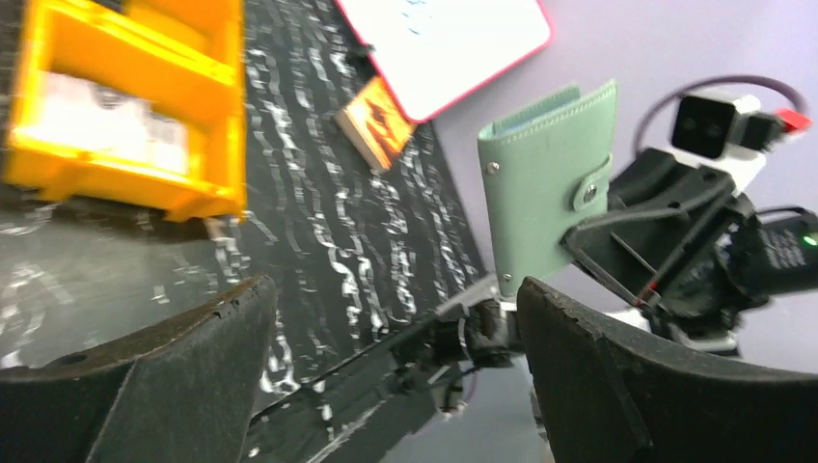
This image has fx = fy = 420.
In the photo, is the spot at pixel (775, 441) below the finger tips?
yes

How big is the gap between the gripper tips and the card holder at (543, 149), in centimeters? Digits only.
10.4

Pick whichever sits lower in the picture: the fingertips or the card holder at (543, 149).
the fingertips

